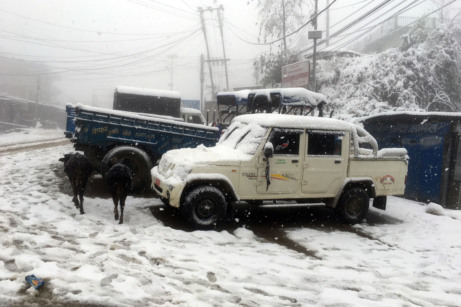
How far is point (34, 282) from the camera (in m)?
2.928
